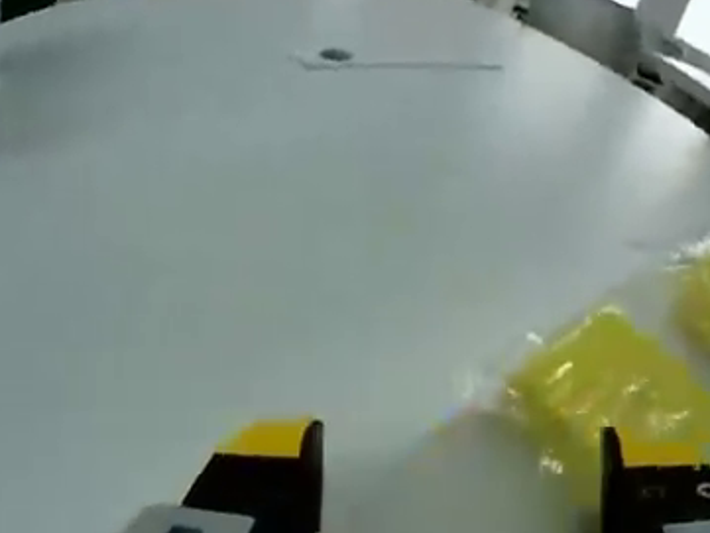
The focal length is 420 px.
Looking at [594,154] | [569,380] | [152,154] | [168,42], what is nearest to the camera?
[569,380]

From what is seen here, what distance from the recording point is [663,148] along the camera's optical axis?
0.431m

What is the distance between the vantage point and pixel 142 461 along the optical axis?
130 millimetres

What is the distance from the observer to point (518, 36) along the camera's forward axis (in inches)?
28.36

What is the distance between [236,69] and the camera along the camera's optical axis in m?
0.363

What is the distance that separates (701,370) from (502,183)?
0.636 feet

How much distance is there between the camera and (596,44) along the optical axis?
1143 mm

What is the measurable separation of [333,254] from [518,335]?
102 mm

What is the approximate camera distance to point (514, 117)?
0.385 m

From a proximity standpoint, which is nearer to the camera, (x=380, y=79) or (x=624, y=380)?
(x=624, y=380)

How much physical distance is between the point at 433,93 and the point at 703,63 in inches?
171.38

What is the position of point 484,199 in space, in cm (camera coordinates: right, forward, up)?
(8.8, 27.1, 4.5)

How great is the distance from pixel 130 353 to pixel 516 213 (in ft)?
0.801

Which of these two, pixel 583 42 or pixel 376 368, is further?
pixel 583 42

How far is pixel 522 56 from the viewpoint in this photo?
58.8 cm

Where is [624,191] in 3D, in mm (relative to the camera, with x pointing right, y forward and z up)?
(242, 317, 66)

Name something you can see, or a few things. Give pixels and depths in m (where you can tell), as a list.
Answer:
- squarish block (610,388): 0.127 m
- thin cable (423,67)
- white round table (168,191): 0.230 m

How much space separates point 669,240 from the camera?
0.274 metres
